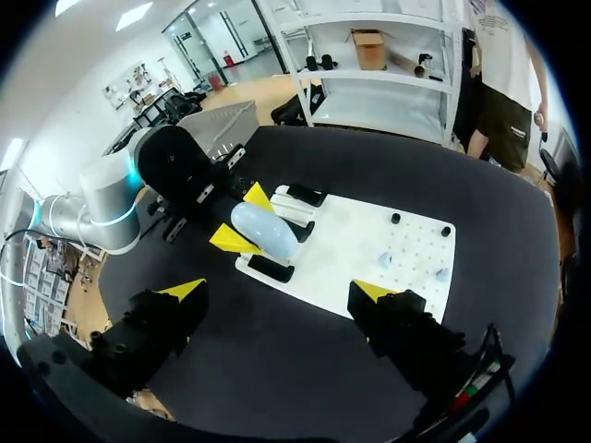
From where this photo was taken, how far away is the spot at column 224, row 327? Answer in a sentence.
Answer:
The spot at column 224, row 327 is at a depth of 9.3 inches.
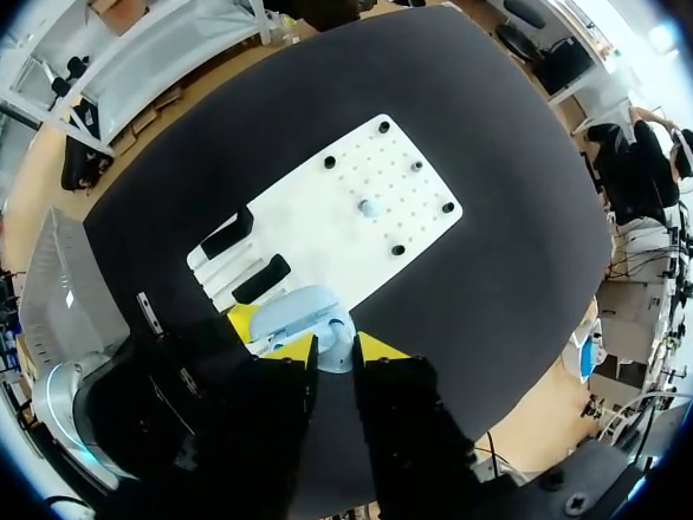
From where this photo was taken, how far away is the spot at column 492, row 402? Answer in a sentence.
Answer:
The spot at column 492, row 402 is at a depth of 11.4 inches.
